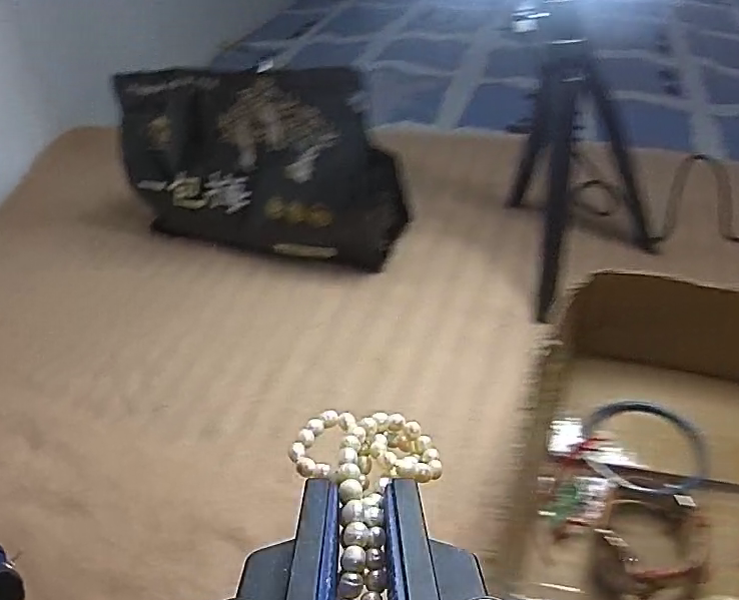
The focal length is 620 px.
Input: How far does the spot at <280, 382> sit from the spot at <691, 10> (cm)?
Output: 103.1 centimeters
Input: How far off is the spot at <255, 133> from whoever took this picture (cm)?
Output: 42.9 centimeters
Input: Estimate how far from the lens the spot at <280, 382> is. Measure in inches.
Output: 15.0 inches
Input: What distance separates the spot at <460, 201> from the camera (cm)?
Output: 50.6 centimeters
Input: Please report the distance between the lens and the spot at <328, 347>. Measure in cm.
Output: 39.9 centimeters
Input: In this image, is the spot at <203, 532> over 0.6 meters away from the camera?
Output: no
